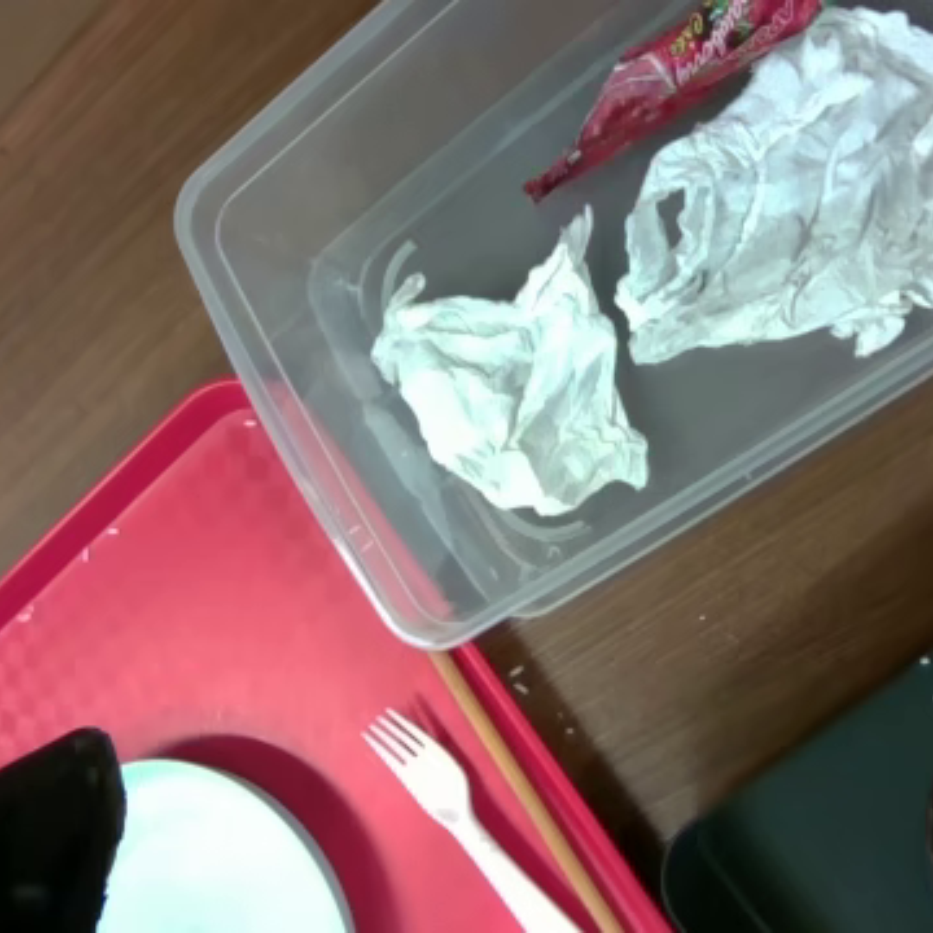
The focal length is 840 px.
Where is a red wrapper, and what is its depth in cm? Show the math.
Pixel: (672, 68)
Edge pixels: (639, 47), (681, 110)
Size in the image = √((681 - 639)² + (110 - 47)²) = 76 px
Actual size ≈ 3.0 cm
Distance from the camera = focal length × actual size / size in the image = 840 × 3.0 / 76 = 33.2 cm
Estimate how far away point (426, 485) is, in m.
0.359
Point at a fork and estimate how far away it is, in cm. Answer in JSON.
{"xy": [418, 760], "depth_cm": 36.2}
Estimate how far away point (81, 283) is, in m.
0.430
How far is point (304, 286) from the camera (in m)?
0.362
